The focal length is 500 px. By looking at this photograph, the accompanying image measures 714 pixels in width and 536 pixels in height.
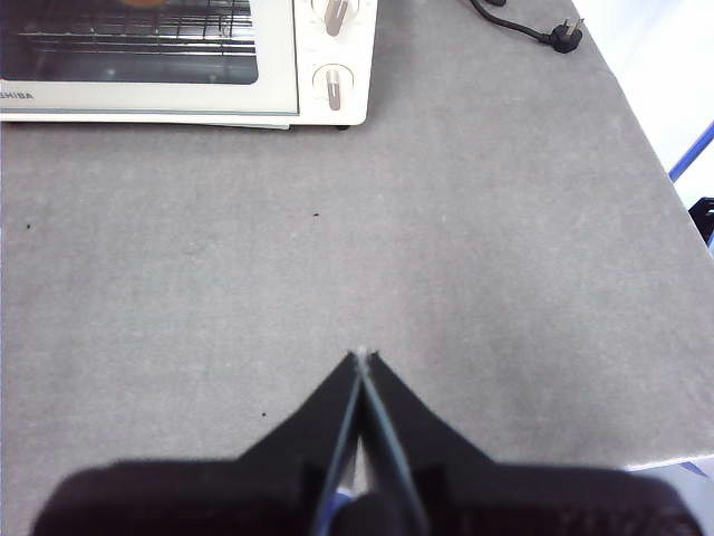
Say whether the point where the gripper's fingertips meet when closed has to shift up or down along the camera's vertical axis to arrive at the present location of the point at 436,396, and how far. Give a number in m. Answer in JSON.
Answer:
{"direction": "down", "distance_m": 0.077}

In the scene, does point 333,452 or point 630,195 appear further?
point 630,195

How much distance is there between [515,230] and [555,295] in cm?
7.3

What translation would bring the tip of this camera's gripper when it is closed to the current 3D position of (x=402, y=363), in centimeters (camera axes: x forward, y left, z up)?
(27.5, -3.0, -5.3)

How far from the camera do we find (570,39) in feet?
2.025

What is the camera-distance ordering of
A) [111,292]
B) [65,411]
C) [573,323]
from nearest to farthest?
[65,411] → [111,292] → [573,323]

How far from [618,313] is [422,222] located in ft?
0.637

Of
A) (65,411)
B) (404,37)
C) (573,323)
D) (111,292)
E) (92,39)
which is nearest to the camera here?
(65,411)

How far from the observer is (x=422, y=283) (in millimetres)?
449

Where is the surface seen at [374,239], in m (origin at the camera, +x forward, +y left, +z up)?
(0.466, -0.008, 0.025)

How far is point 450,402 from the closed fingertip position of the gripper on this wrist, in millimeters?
283

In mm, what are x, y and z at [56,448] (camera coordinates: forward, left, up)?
(351, 216, -127)

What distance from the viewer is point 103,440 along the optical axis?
0.357 m

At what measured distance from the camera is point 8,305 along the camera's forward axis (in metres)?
0.397

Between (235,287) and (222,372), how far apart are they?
0.074 meters

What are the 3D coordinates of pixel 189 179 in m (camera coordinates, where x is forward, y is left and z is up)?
(0.475, 0.167, 0.082)

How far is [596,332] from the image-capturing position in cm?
44.1

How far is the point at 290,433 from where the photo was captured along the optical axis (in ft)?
0.287

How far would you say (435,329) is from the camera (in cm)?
42.7

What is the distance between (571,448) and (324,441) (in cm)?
36.3

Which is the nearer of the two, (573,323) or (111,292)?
(111,292)

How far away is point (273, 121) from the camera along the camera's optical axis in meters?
0.482

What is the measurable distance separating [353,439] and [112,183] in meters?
0.437

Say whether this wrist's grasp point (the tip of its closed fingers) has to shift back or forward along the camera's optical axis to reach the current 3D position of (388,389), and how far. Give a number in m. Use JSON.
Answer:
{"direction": "back", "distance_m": 0.027}

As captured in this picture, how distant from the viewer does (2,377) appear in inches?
14.57

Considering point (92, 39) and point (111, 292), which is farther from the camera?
point (92, 39)

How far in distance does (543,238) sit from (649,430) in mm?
187
